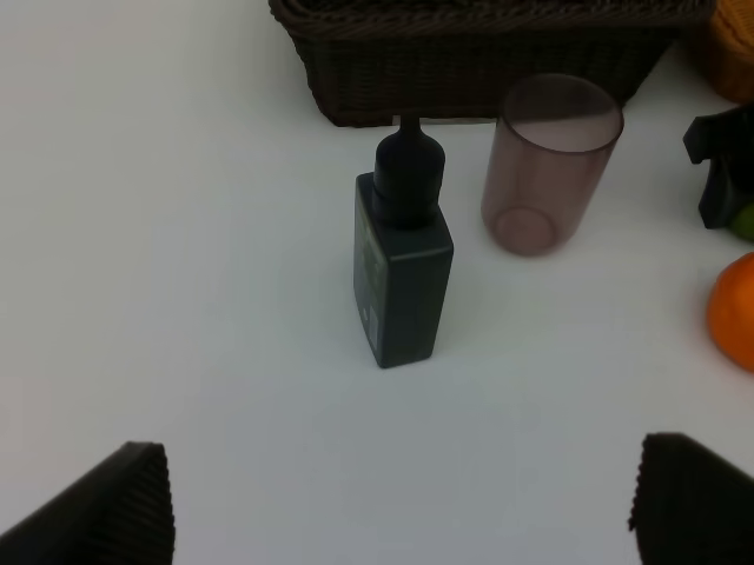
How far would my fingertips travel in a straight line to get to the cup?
0.296 m
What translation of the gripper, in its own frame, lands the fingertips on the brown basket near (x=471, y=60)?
Right: 0.058 m, up: 0.027 m and forward: 0.395 m
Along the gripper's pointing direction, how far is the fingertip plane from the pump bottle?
0.212 m
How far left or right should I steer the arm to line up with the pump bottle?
Right: 0.007 m
